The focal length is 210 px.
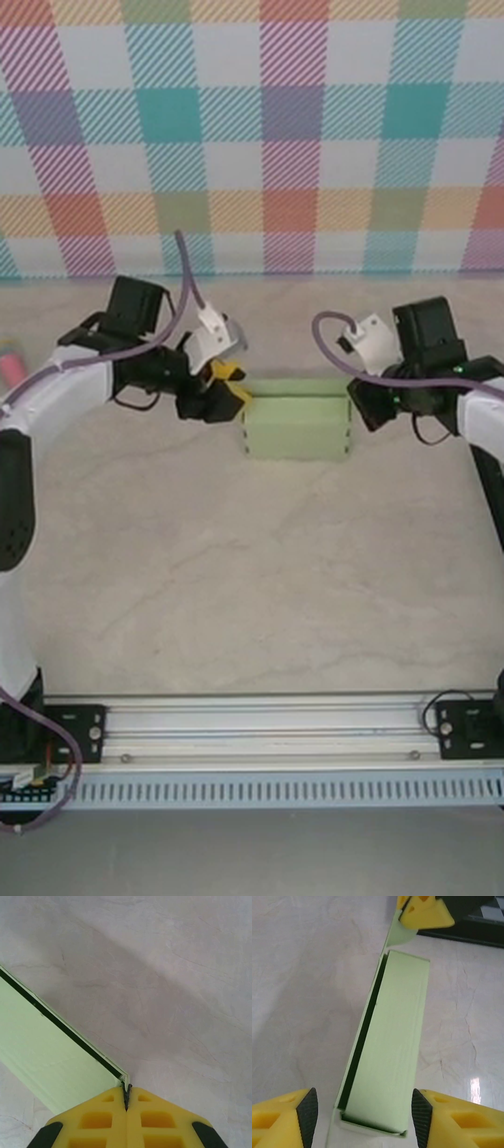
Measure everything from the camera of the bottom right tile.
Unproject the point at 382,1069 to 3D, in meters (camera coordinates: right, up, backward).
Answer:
(0.003, -0.030, -0.133)

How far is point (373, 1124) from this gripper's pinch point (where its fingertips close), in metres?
0.033

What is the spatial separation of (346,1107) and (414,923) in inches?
5.76

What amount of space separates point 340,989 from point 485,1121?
0.849 feet

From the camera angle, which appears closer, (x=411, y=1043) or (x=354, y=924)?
(x=411, y=1043)

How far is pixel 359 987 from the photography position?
0.304 m

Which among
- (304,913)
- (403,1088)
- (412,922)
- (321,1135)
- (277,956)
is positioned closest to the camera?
(403,1088)

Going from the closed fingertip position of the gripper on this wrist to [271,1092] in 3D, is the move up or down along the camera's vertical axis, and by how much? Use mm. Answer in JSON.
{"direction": "down", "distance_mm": 40}

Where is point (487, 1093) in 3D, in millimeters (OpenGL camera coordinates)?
(128, -84, -249)

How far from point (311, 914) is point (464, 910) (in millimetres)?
314

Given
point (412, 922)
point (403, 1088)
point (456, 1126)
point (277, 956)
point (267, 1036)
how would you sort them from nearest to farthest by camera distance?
1. point (456, 1126)
2. point (403, 1088)
3. point (412, 922)
4. point (267, 1036)
5. point (277, 956)

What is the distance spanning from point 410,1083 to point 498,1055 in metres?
0.201

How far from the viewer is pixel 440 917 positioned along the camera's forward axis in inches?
6.11

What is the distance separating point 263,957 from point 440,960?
290mm

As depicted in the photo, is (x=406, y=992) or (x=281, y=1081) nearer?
(x=406, y=992)

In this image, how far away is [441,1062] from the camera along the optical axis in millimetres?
261

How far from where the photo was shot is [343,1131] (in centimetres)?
20.4

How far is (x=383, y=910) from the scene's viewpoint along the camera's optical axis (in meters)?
0.417

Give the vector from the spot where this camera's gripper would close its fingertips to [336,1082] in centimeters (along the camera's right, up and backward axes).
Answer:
(-4.1, -3.2, -13.6)

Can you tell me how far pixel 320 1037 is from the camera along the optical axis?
9.94 inches

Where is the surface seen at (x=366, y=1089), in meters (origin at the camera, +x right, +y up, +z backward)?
(-0.007, -0.041, -0.124)

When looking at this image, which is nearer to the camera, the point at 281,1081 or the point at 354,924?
the point at 281,1081

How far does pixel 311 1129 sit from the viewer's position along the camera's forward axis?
84mm

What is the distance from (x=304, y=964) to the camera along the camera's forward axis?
12.27 inches

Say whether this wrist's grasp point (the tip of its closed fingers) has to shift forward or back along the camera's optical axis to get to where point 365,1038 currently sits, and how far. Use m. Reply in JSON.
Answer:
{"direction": "forward", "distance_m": 0.048}

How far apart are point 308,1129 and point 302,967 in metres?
0.275

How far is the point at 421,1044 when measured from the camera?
270 mm
